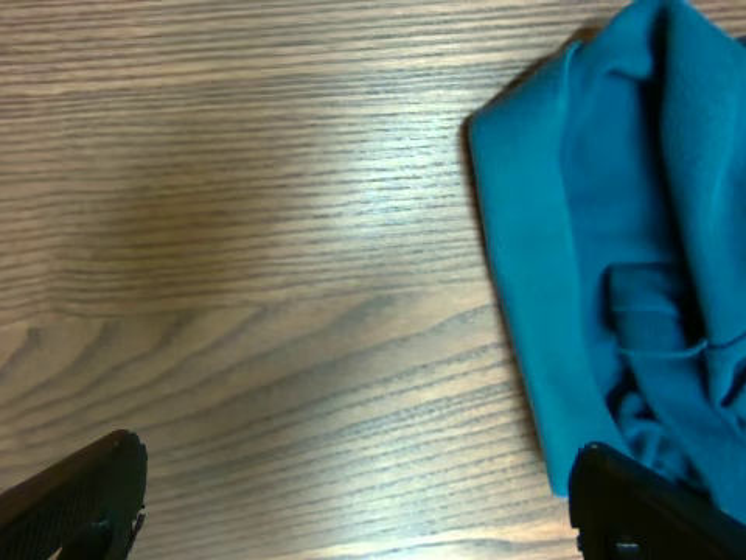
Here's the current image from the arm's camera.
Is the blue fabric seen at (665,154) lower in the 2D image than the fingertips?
nope
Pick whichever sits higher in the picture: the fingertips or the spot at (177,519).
the fingertips
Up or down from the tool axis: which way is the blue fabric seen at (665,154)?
up
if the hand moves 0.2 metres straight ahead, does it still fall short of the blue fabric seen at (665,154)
nope
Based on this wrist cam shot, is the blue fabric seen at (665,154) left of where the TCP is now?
nope
